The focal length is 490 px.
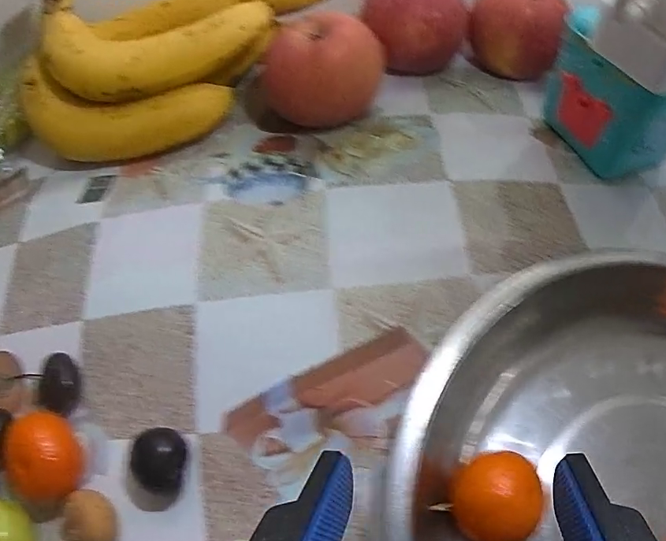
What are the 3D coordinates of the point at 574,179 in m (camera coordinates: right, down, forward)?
(0.140, -0.058, 0.259)

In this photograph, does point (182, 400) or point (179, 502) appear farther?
point (182, 400)

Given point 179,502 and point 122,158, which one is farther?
point 122,158

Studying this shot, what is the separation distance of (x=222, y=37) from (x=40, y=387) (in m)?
0.21

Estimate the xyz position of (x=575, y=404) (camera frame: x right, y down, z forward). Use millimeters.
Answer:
(106, 58, 187)

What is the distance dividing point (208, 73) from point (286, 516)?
261 mm

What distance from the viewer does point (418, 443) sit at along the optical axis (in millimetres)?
158

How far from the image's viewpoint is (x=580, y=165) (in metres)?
0.27

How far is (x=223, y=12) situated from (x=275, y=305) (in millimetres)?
180

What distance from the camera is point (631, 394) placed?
0.19 m

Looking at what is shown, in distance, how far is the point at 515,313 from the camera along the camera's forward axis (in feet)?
0.61

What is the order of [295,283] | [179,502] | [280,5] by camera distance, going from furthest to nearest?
[280,5] > [295,283] > [179,502]

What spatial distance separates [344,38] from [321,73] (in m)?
0.02

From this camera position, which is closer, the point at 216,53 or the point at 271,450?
the point at 271,450

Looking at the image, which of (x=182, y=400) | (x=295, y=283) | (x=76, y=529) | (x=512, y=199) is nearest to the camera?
(x=76, y=529)

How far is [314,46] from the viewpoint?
251 mm

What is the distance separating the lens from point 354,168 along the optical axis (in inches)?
10.55

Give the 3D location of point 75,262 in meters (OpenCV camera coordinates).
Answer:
(-0.148, -0.009, 0.249)

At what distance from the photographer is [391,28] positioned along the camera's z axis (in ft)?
0.95

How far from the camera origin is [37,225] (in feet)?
0.88

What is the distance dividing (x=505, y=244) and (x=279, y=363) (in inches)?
4.96

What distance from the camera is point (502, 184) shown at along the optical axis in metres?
0.26

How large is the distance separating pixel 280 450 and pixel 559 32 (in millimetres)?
308
